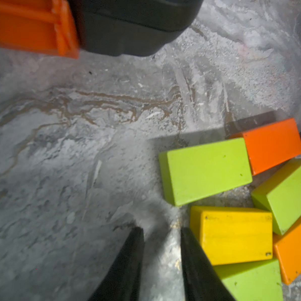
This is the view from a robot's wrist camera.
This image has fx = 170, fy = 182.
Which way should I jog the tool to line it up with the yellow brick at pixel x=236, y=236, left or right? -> right
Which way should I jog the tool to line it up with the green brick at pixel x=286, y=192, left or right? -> right
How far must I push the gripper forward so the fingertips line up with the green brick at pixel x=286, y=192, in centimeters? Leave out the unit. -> 3.0
